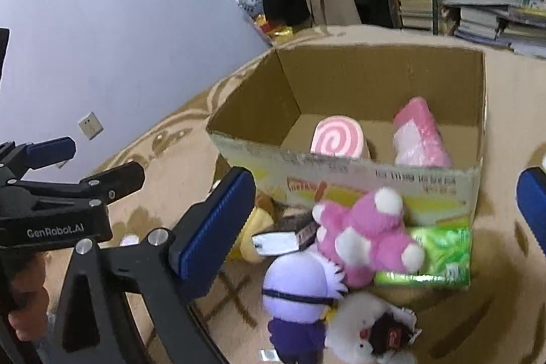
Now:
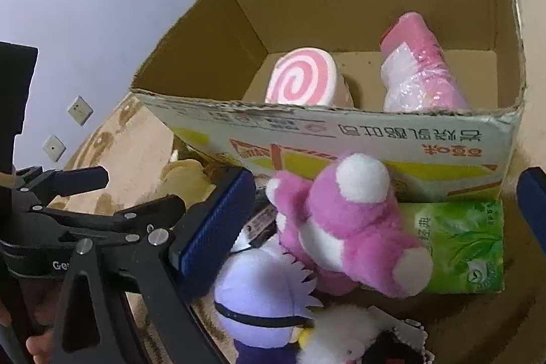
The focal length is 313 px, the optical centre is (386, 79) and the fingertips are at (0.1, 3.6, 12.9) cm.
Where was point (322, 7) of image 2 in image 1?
[352, 86]
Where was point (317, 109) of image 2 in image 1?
[357, 160]
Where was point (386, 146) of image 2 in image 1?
[401, 186]
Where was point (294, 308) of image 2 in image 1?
[327, 291]
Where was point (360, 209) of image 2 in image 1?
[386, 219]
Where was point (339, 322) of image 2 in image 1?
[357, 303]
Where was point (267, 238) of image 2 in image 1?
[309, 245]
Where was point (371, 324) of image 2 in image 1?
[379, 305]
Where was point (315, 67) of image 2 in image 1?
[348, 132]
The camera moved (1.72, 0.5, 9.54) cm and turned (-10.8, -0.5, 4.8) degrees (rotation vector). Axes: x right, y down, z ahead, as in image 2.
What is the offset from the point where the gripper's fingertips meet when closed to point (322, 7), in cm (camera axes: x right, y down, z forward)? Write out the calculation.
Same point in image 1: (352, 86)
Lens distortion: small
With the camera's turn undone = (352, 86) rotated by (10.8, 0.5, -4.8) degrees = (353, 29)
Shift in x = 353 - 322 = 31 px
Pixels from centre = 353 - 386 = -33 px
Depth = (focal length * move right - pixels from centre * move ahead) / shift = (313 * 1.72 - (-33) * 9.54) / 31 = (538.36 - (-314.82)) / 31 = 853.18 / 31 = 27.5 cm
Right of the camera ~ -5.8 cm
Down from the camera ~ -6.5 cm
From the fingertips = (right, down, depth) - fingertips = (-5.8, -6.5, 27.5) - (0.1, 3.6, 12.9) = (-5.9, -10.1, 14.6) cm
If I closed now, would that point be between the fingertips? no
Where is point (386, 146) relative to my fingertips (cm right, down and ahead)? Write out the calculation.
Same point in image 1: (401, 186)
Lens distortion: too large to triangulate
Depth ~ 13.1 cm
Right of the camera = (x - centre x) * depth / focal length = (386 - 386) * 13.1 / 313 = 0.0 cm
Down from the camera = (y - centre y) * depth / focal length = (146 - 79) * 13.1 / 313 = 2.8 cm
From the fingertips = (right, down, depth) - fingertips = (0.0, 2.8, 13.1) - (0.1, 3.6, 12.9) = (-0.1, -0.8, 0.2) cm
If I closed now, would that point be between the fingertips? yes
